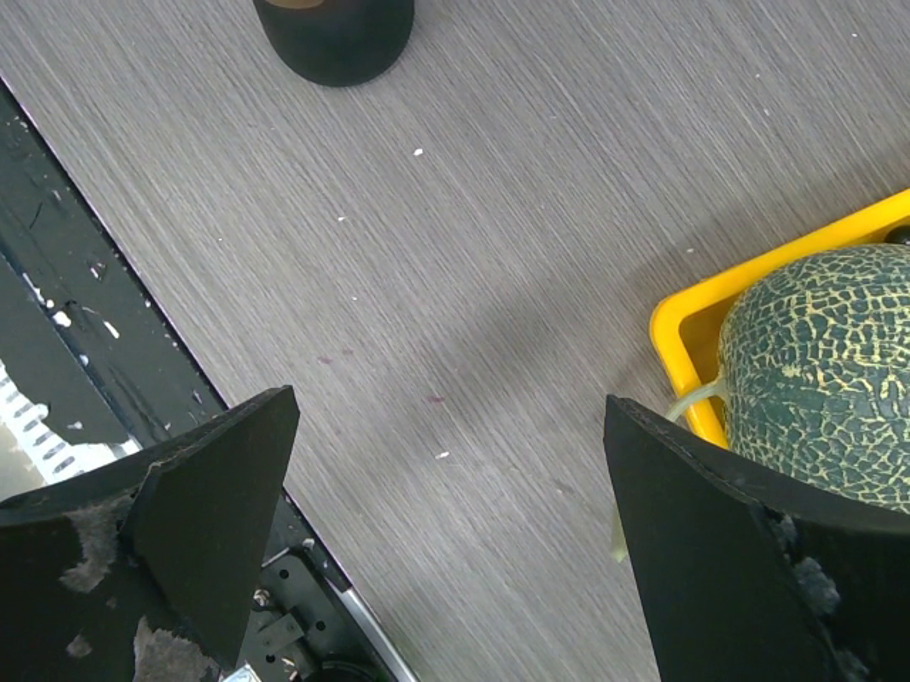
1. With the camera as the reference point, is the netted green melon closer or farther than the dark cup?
closer
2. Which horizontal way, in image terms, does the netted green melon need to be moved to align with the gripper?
left
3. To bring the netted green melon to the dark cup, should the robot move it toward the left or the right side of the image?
left
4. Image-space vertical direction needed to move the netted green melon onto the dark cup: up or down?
up
